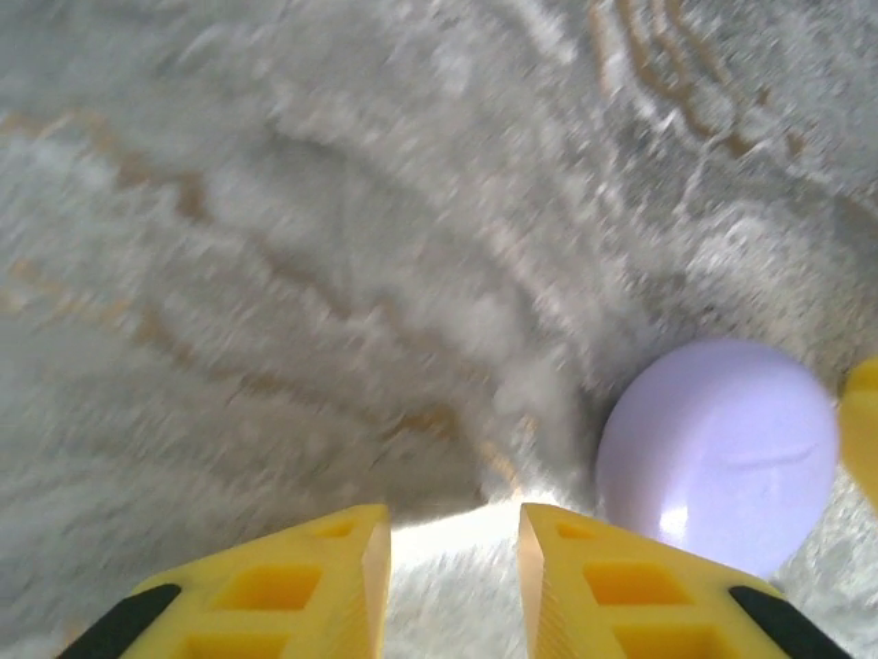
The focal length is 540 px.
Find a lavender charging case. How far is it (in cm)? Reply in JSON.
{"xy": [715, 453], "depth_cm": 9.3}
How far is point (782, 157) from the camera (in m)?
0.109
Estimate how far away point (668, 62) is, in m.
0.095
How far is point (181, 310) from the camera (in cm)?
7.7
